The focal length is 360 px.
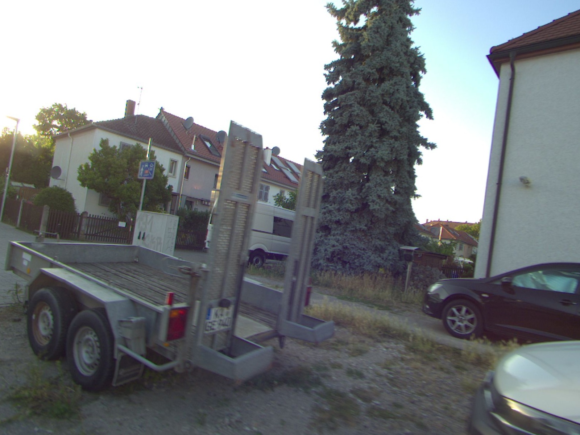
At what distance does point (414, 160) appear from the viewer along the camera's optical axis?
11.9 m

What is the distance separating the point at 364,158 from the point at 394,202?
162cm

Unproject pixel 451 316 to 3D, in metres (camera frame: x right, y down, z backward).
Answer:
(2.69, 1.59, -5.93)

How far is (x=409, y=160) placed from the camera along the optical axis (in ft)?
38.8

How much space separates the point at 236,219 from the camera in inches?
113

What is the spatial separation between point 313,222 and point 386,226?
7510 millimetres

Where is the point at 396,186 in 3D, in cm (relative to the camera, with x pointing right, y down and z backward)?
(334, -94, -1126)

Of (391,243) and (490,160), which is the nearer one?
(490,160)

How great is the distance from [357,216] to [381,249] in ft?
3.96

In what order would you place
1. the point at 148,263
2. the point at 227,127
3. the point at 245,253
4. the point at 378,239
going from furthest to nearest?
the point at 378,239, the point at 148,263, the point at 245,253, the point at 227,127

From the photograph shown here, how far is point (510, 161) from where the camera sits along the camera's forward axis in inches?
327

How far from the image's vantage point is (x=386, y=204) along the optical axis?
10546 millimetres

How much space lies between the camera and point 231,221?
2.83 metres

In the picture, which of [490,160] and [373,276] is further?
[373,276]

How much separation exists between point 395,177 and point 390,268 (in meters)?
2.77

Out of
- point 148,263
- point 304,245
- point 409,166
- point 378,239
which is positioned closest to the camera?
point 304,245

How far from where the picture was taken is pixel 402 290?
10184mm

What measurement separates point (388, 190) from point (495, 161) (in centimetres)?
301

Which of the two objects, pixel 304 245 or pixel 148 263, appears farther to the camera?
pixel 148 263

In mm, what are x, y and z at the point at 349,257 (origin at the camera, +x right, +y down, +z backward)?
(1801, 1142, -10688)

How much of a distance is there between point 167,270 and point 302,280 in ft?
7.56

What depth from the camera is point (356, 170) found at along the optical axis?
11496 millimetres

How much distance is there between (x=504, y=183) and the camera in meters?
8.33
